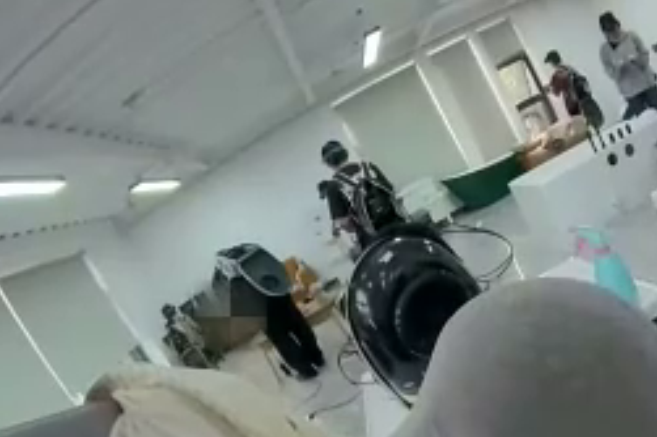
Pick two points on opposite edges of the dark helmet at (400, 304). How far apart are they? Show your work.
Physical size ≈ 28.9 cm
Endpoints: (367, 357), (440, 242)
Size in the image = √((440 − 367)² + (357 − 242)²) = 136 px
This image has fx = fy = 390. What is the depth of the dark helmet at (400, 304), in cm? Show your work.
Distance from the camera = focal length × physical size ÷ size in the image = 390 × 28.9 ÷ 136 = 82.9 cm
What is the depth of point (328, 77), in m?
4.754
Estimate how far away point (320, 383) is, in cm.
317.8
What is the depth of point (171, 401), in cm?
17.3
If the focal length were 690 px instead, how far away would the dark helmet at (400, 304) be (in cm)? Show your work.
Distance from the camera = focal length × physical size ÷ size in the image = 690 × 28.9 ÷ 136 = 146.6 cm
